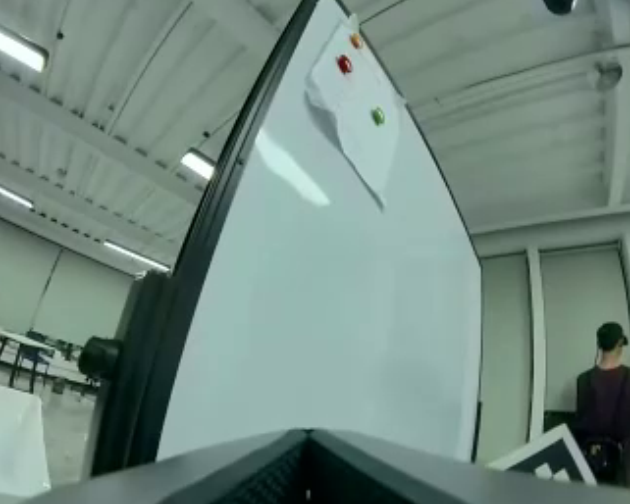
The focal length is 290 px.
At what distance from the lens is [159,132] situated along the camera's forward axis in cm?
232.6

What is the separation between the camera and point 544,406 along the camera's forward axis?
5.717 feet

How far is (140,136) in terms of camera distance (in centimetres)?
237.5

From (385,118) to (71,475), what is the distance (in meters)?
3.06

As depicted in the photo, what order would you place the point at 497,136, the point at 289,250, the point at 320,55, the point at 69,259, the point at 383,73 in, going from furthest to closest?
1. the point at 69,259
2. the point at 497,136
3. the point at 383,73
4. the point at 320,55
5. the point at 289,250

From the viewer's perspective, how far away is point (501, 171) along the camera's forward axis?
206.9cm

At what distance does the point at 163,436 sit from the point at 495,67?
205.9 centimetres

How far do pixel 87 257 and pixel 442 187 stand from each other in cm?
571.2

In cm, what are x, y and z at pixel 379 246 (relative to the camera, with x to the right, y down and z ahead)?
(9.0, -0.9, 41.1)

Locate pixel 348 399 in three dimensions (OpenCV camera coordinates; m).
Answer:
(0.038, 0.165, 0.306)

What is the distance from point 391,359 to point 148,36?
2258 mm

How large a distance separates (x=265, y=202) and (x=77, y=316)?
5.71 meters

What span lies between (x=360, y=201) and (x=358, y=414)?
0.876 ft

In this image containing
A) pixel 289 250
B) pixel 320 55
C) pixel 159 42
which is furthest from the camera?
pixel 159 42

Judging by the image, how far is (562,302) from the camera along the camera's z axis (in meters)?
2.02

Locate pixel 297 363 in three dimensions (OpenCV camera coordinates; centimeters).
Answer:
(-1.6, 10.0, 25.3)

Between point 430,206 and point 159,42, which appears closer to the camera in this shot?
point 430,206

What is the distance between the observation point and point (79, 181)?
304.8 centimetres

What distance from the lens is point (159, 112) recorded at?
2.13 metres

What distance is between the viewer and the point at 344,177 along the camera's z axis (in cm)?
36.0

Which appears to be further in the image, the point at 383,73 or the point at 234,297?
the point at 383,73

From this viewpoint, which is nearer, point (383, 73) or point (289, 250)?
point (289, 250)

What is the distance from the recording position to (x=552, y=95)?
1436 mm
